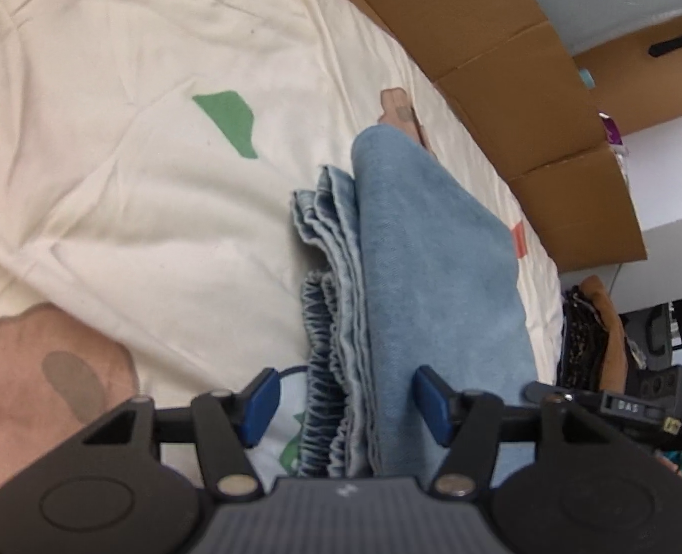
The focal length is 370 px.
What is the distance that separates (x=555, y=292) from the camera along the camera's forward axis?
1.715 ft

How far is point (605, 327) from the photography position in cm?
47.5

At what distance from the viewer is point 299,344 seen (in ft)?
0.580

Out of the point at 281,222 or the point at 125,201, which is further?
the point at 281,222

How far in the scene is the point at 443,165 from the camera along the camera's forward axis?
1.147 ft

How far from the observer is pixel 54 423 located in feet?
0.304

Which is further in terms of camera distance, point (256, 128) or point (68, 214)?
point (256, 128)

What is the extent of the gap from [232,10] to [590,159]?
48.4cm

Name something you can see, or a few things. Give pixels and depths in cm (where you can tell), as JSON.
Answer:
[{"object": "cream bedsheet", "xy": [115, 147], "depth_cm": 12.8}, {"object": "folded light-blue denim garment", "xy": [430, 257]}]

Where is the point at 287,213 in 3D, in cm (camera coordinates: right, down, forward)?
(-2.8, -3.3, 19.0)

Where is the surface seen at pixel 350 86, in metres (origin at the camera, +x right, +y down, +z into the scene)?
(0.007, -0.150, 0.263)

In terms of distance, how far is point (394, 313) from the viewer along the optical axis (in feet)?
0.496

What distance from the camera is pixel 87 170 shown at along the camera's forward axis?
11.8cm

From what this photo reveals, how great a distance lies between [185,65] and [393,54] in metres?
0.254

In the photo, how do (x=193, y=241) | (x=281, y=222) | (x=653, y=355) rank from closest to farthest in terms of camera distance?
(x=193, y=241)
(x=281, y=222)
(x=653, y=355)

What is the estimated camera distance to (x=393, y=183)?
16.9 centimetres

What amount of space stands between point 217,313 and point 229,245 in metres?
0.032

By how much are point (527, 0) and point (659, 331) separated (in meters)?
0.932
